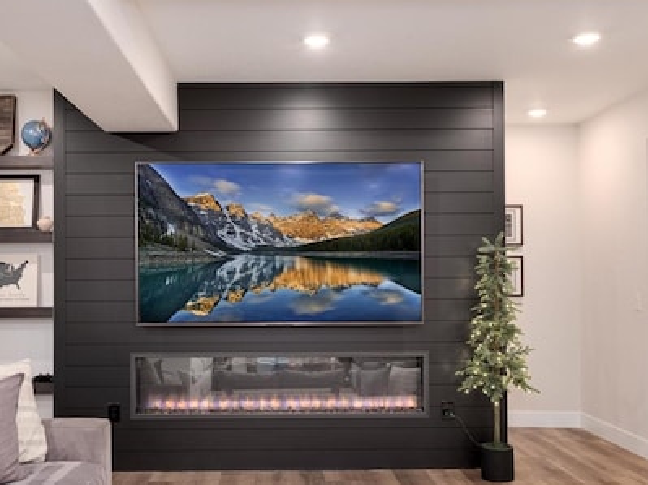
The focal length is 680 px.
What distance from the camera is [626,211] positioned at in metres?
5.26

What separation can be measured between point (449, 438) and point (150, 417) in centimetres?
203

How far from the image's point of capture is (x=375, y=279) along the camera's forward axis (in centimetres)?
460

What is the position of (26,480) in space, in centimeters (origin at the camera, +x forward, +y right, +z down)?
(252, -116, 93)

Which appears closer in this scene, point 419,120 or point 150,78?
point 150,78

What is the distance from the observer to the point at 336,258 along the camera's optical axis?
4599mm

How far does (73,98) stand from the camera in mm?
3636

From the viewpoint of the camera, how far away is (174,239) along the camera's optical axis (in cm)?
451

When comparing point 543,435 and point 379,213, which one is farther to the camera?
point 543,435

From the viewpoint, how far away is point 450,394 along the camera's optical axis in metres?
4.62

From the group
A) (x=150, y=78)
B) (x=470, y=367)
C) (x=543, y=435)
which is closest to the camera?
(x=150, y=78)

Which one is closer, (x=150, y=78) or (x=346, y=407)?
(x=150, y=78)

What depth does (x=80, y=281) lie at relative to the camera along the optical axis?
4.47 meters

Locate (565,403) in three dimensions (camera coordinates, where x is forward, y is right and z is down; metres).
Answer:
(5.93, 2.07, 1.39)

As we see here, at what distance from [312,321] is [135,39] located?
2175 millimetres

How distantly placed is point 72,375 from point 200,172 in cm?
162

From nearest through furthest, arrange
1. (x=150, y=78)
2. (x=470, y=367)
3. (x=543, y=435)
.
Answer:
(x=150, y=78) → (x=470, y=367) → (x=543, y=435)

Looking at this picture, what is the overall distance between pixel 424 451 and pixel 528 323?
1.87m

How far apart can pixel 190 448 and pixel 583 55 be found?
351 centimetres

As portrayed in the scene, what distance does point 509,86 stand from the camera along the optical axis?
4.89 metres

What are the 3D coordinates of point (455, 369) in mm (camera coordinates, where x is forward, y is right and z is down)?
(4636, 885, 861)

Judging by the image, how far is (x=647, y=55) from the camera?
14.2 feet

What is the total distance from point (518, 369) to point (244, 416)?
5.93 ft
